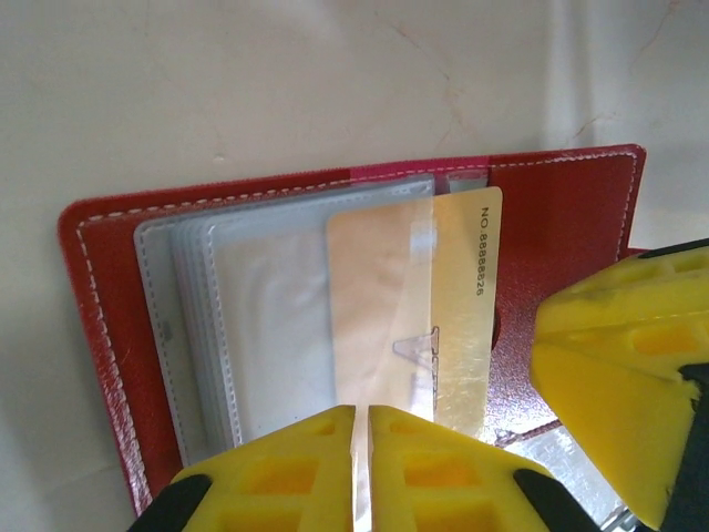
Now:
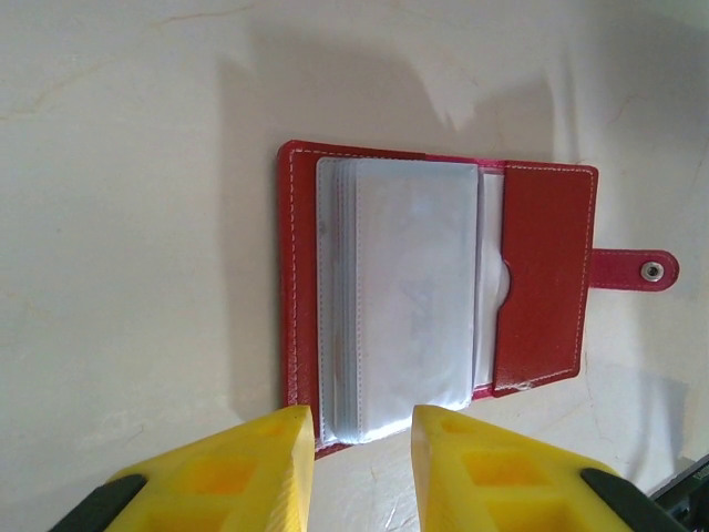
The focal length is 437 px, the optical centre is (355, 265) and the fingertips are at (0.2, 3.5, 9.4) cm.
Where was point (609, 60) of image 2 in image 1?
out of view
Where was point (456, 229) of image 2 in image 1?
[401, 286]
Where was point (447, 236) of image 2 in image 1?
[387, 299]
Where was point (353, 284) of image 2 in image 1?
[225, 406]
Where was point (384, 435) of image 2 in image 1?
out of view
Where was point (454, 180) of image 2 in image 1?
[390, 212]
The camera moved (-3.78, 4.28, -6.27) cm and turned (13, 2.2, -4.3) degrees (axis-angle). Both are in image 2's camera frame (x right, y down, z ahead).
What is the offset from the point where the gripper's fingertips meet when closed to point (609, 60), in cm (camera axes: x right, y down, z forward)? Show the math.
In image 1: out of view, so can't triangulate
Depth ≈ 22.2 cm
Right of the camera ≈ 13.1 cm
Down from the camera ≈ -10.6 cm
Offset = (right, down, depth) - fingertips = (13.1, -10.6, 22.2) - (0.2, 3.5, 9.4) = (12.9, -14.1, 12.8) cm
Between the fingers? no
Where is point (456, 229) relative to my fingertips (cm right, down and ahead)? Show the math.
In image 1: (401, 286)
Lens distortion: small
With the camera's turn undone = (401, 286) rotated by (-13, -2.2, 4.3) degrees = (380, 391)
Disparity in y = 391 - 229 = 162 px
Pixels from centre = 391 - 265 = 126 px
Depth = (focal length * move down - pixels from centre * move ahead) / disparity = (437 * 4.28 - 126 * (-6.27)) / 162 = (1870.36 - (-790.02)) / 162 = 2660.38 / 162 = 16.4 cm
Right of the camera = (x - centre x) * depth / focal length = (456 - 355) * 16.4 / 437 = 3.8 cm
Down from the camera = (y - centre y) * depth / focal length = (229 - 265) * 16.4 / 437 = -1.4 cm
Offset = (right, down, depth) - fingertips = (3.8, -1.4, 16.4) - (0.2, 3.5, 9.4) = (3.6, -4.9, 7.0) cm
Between the fingers? no
